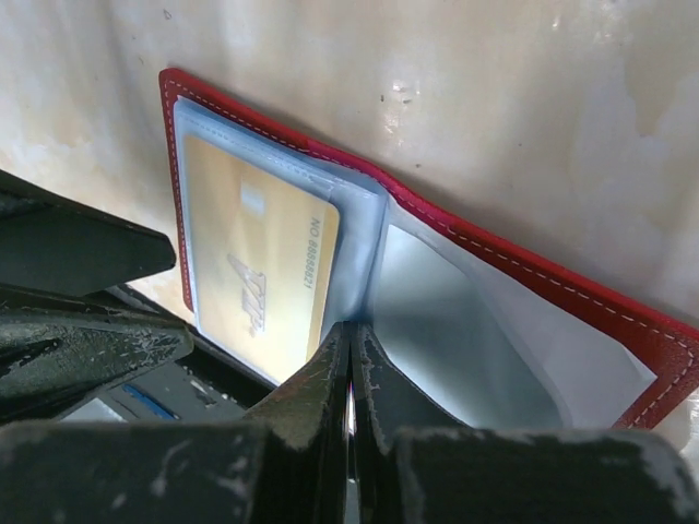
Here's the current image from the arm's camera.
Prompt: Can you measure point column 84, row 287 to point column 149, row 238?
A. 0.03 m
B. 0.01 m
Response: A

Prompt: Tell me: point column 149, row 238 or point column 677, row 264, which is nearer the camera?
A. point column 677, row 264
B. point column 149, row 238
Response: A

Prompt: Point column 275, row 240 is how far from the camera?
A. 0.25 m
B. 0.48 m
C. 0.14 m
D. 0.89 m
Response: C

